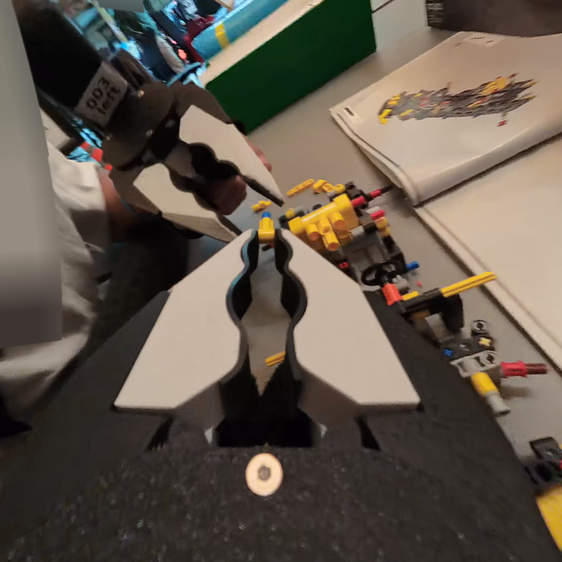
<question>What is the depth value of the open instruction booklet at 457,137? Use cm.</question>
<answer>~24.7 cm</answer>
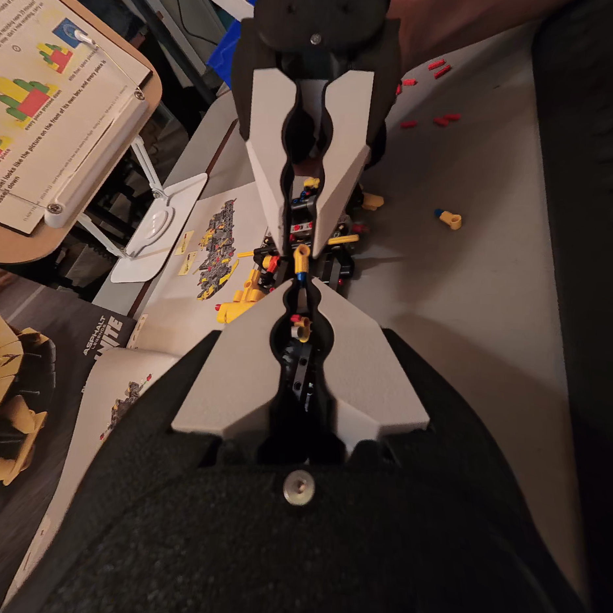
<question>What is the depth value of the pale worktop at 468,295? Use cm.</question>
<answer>~17.0 cm</answer>
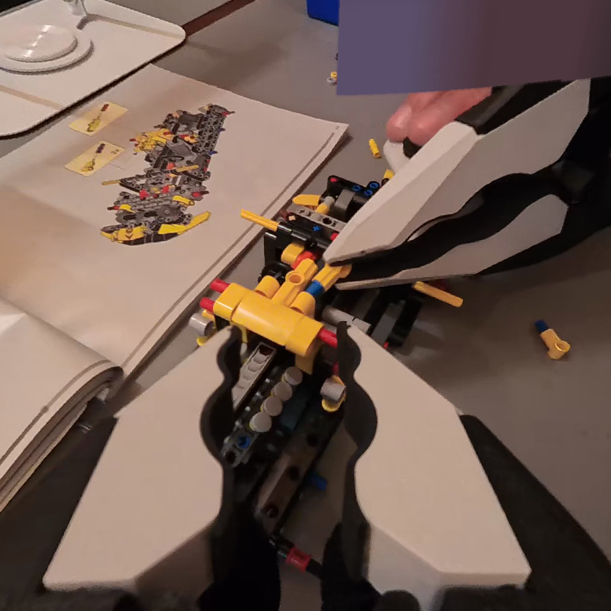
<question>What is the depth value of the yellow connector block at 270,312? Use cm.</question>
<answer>~15.8 cm</answer>
